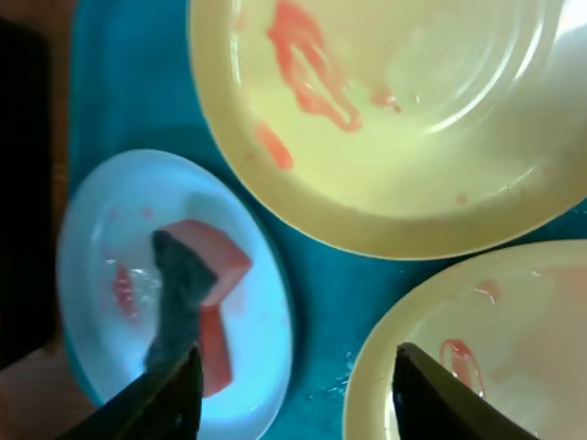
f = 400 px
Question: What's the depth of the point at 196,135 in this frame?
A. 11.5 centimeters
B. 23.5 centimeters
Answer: B.

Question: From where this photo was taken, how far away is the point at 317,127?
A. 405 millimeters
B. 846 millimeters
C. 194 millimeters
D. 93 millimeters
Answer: C.

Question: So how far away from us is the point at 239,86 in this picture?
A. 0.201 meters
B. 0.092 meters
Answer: A.

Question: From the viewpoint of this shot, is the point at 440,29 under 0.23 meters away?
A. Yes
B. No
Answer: A.

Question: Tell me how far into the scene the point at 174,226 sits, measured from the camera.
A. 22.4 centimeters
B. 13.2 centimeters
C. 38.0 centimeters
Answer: A.

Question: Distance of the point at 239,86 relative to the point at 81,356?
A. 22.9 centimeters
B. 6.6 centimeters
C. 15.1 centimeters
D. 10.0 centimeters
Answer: A.

